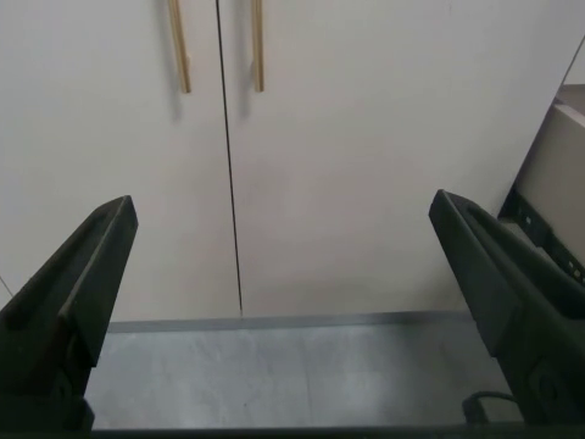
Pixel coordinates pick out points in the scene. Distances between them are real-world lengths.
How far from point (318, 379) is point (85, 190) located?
567 millimetres

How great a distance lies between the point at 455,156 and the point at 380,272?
0.247m

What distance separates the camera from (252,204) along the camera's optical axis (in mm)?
585

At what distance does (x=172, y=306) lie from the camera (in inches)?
28.41

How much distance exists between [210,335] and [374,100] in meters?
0.610

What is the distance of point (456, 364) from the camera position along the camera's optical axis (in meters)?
0.843

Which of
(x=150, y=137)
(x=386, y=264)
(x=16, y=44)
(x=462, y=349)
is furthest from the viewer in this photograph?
(x=462, y=349)

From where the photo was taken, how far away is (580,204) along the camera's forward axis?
52.1cm

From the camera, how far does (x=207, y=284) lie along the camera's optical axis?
69.2cm

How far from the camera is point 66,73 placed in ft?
1.392

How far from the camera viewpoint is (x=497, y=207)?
0.641 metres

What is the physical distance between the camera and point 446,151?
56.3 cm

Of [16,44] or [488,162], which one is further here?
[488,162]

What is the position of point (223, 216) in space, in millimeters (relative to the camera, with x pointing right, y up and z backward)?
(-106, 4, -593)

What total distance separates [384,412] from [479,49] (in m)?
0.631

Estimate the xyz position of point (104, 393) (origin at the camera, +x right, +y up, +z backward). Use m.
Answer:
(-0.372, -0.344, -0.736)

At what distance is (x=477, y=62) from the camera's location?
0.485 m

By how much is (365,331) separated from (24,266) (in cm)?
68.5

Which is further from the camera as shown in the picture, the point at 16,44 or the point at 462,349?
the point at 462,349

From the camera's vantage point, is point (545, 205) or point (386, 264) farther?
point (386, 264)

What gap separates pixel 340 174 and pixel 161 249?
1.002ft

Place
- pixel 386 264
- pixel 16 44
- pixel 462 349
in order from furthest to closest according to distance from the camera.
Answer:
pixel 462 349
pixel 386 264
pixel 16 44

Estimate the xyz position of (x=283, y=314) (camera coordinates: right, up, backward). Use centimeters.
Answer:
(-2.0, -18.6, -77.5)
